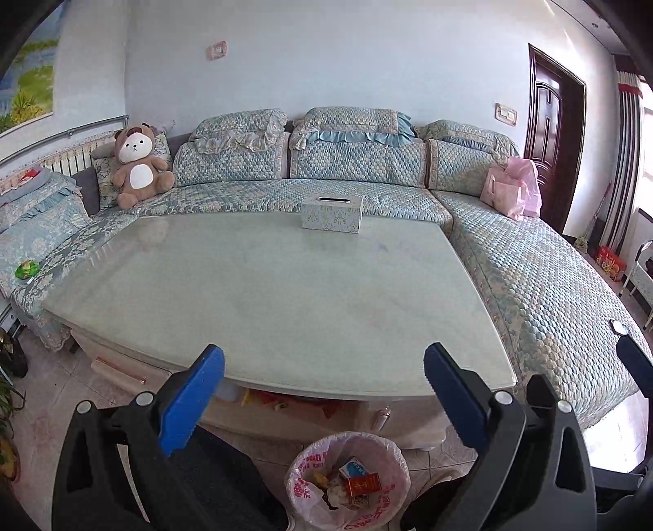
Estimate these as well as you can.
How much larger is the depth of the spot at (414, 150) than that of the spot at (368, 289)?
889 millimeters
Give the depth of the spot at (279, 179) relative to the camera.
1559 millimeters
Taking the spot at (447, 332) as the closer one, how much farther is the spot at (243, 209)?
743 millimeters
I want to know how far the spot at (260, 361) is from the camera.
393 millimeters
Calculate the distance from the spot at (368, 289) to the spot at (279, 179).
1269 millimeters
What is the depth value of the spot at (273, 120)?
1518 millimeters
